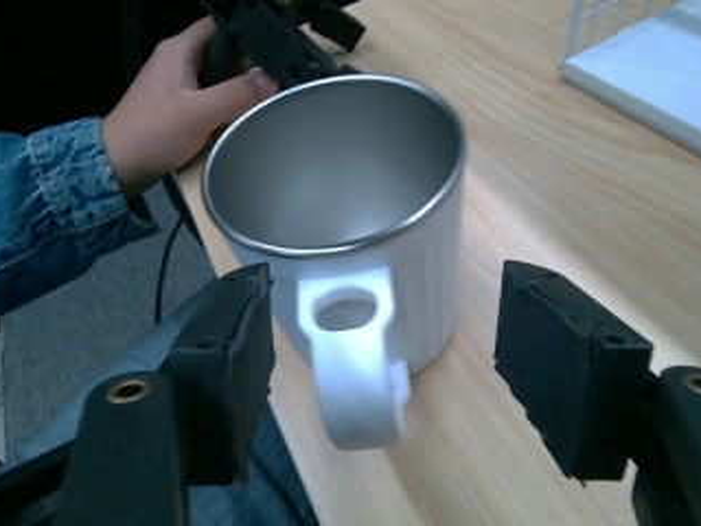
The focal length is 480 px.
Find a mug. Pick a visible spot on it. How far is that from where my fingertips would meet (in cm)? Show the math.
Where the fingertips would meet: pixel (383, 290), depth ≈ 11.2 cm
Mug: pixel (331, 189), depth ≈ 18.9 cm
Forward = object depth - fingertip depth = 18.9 - 11.2 = 7.7 cm
Right of the fingertips ≈ -1.4 cm
Down from the fingertips ≈ -3.5 cm
Total distance = √(forward² + right² + down²) = √(7.7² + (-1.4)² + (-3.5)²) = 8.6 cm
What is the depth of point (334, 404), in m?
0.134
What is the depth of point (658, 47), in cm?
29.4
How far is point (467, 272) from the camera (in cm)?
23.7
